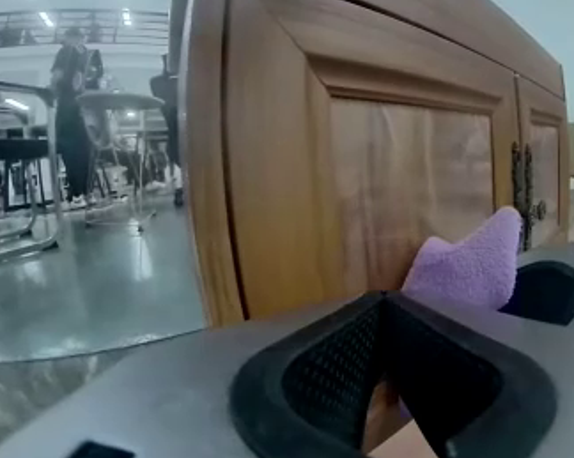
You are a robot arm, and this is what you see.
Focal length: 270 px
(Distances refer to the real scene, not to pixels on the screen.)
If I drew a straight line from pixel (537,276) to pixel (202,184), how long would it be? Round it. Write numbers in words.
=> nineteen centimetres
Let me know whether pixel (385,191) is farther from the camera than 7 centimetres. Return a boolean.
=> true
Estimate the camera's range to pixel (399,177). Round it. Write numbers in words.
=> fourteen centimetres
From where the camera sits, does pixel (537,276) lie nearer than pixel (248,61)? Return a boolean.
=> false
How much distance separates the camera from pixel (202,184)? Round it. Write numbers in words.
=> ten centimetres
